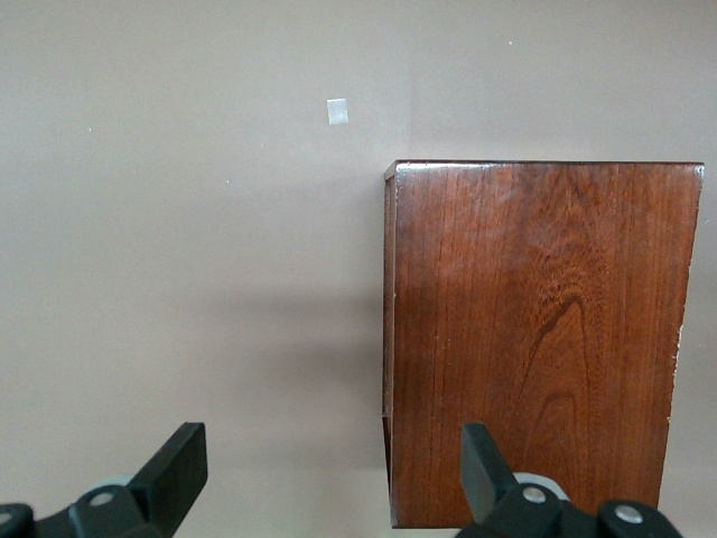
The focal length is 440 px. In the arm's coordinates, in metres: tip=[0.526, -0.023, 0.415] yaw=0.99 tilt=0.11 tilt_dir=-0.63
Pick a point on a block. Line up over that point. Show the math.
Block: pixel (536, 275)
Where the gripper would land: (355, 257)
Offset right in the picture ≈ 0.159 m
Offset up in the picture ≈ 0.016 m, ignoring height (the point only appears below the landing spot because of the viewpoint)
Picture right, in the arm's axes = (cos(yaw), sin(yaw)) = (cos(0.99), sin(0.99)) = (0.549, 0.836)
Picture up, in the arm's axes = (-sin(yaw), cos(yaw)) = (-0.836, 0.549)
Move = offset right * picture right + offset up * picture up = 0.159 * (0.549, 0.836) + 0.016 * (-0.836, 0.549) = (0.074, 0.142) m
New position = tip + move = (0.526, -0.023) + (0.074, 0.142) = (0.600, 0.119) m
Distance to move = sqrt(0.074^2 + 0.142^2) = 0.160 m
Lined up already (within 0.02 m)? 0.160 >= 0.02, so no
